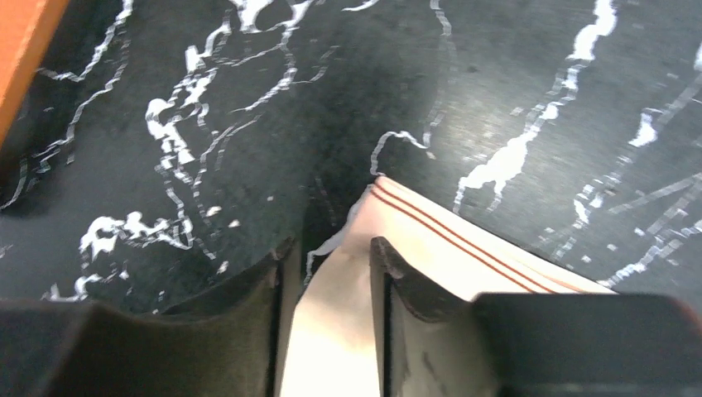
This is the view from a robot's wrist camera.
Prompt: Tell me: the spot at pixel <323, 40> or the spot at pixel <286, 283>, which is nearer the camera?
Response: The spot at pixel <286, 283>

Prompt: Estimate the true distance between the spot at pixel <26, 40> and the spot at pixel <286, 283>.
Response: About 13.8 cm

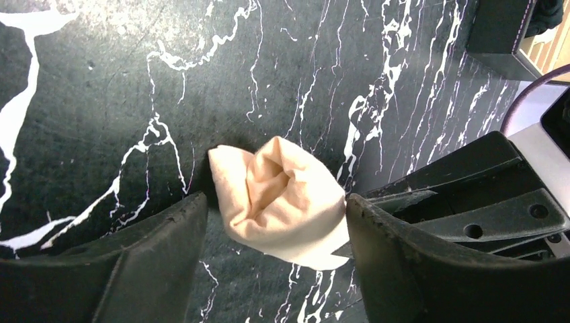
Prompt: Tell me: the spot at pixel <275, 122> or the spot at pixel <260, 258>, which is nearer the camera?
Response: The spot at pixel <275, 122>

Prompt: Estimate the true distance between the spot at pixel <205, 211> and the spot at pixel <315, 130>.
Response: About 9.2 cm

